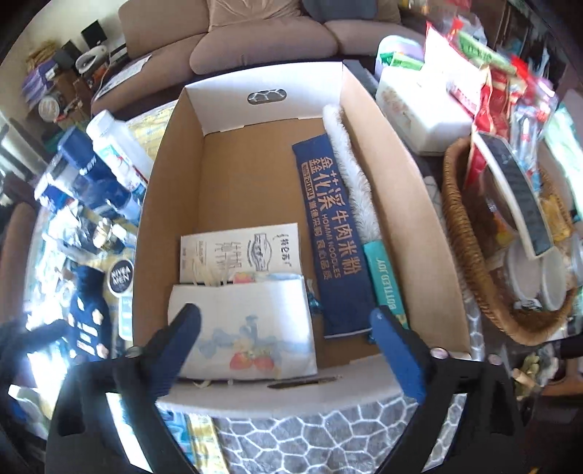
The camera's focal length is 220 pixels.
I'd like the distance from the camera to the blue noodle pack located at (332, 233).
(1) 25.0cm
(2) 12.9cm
1
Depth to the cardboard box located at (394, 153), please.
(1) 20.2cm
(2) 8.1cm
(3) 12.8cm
1
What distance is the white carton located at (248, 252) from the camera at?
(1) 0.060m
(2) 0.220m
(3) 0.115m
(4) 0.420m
2
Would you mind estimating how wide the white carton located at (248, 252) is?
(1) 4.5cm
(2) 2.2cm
1
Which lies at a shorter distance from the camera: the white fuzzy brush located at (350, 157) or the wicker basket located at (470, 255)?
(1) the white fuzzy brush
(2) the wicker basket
2
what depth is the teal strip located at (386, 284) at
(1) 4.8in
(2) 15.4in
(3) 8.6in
3
